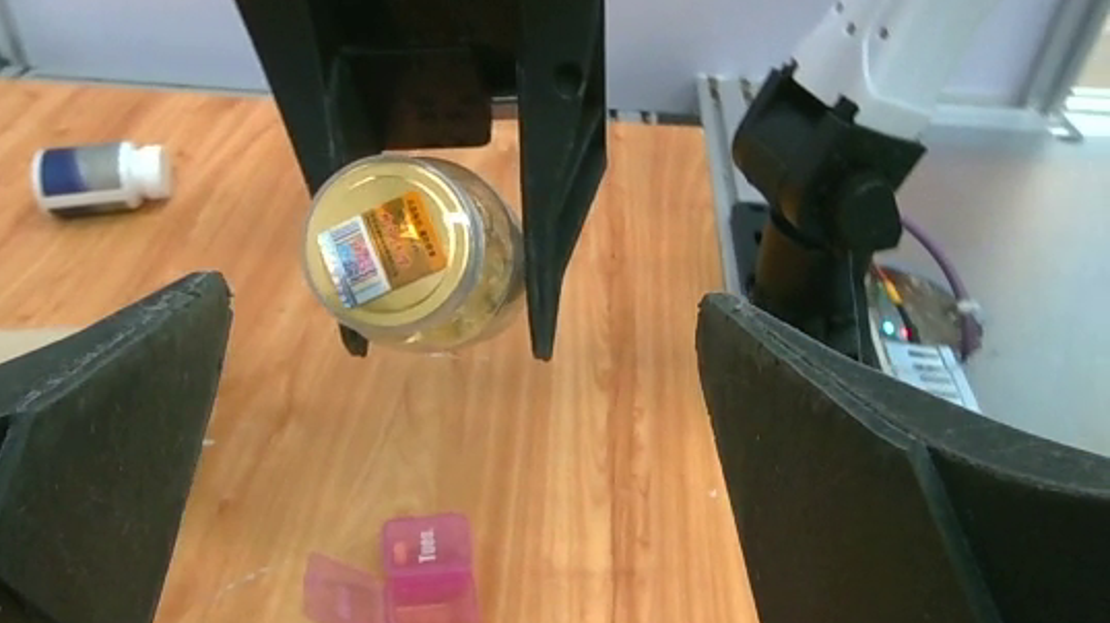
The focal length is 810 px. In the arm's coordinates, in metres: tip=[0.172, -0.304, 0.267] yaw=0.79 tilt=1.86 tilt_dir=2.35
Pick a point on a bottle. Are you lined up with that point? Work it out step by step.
Bottle: pixel (409, 252)
Where the gripper would land if it went straight down: below the picture
Gap right in the picture ≈ -0.012 m
Gap up in the picture ≈ 0.025 m
Picture right, in the arm's axes = (cos(yaw), sin(yaw)) = (cos(0.79), sin(0.79)) = (0.704, 0.710)
Picture up, in the arm's axes = (-sin(yaw), cos(yaw)) = (-0.710, 0.704)
Move = gap right * picture right + gap up * picture up = -0.012 * (0.704, 0.710) + 0.025 * (-0.710, 0.704) = (-0.026, 0.009) m
Target = tip + move = (0.172, -0.304) + (-0.026, 0.009) = (0.146, -0.295) m
Length of the move = sqrt((-0.026)^2 + 0.009^2) = 0.028 m
Lined up (within 0.02 m)? 0.028 >= 0.02, so no
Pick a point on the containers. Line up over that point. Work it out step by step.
Containers: pixel (426, 617)
Where the gripper would land if it went straight down: below the picture
Gap right in the picture ≈ -0.027 m
Gap up in the picture ≈ 0.073 m
Picture right, in the arm's axes = (cos(yaw), sin(yaw)) = (cos(0.79), sin(0.79)) = (0.704, 0.710)
Picture up, in the arm's axes = (-sin(yaw), cos(yaw)) = (-0.710, 0.704)
Move = gap right * picture right + gap up * picture up = -0.027 * (0.704, 0.710) + 0.073 * (-0.710, 0.704) = (-0.071, 0.032) m
Target = tip + move = (0.172, -0.304) + (-0.071, 0.032) = (0.101, -0.272) m
Length of the move = sqrt((-0.071)^2 + 0.032^2) = 0.078 m
Lined up before the move (within 0.02 m)? 0.078 >= 0.02, so no
